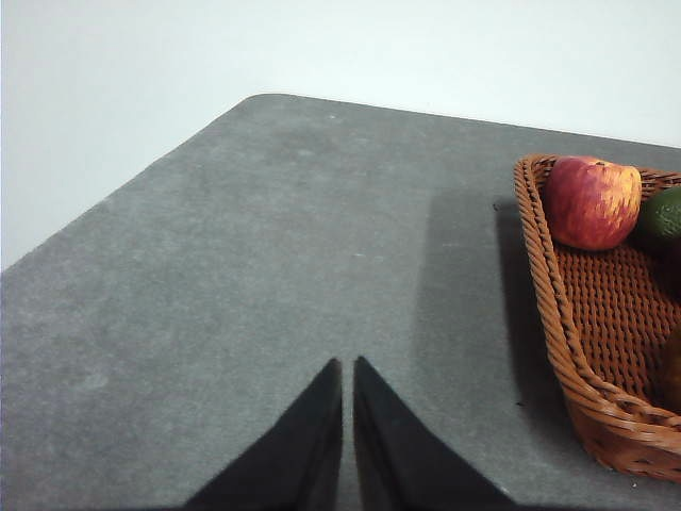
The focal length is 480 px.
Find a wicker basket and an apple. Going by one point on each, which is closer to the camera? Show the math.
Wicker basket: pixel (609, 318), depth ≈ 31.9 cm
Apple: pixel (592, 194), depth ≈ 35.2 cm
Compare the depths: 31.9 < 35.2
Closer to the camera: wicker basket
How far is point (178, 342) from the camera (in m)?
0.28
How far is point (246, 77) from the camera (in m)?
0.70
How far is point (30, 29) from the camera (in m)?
0.71
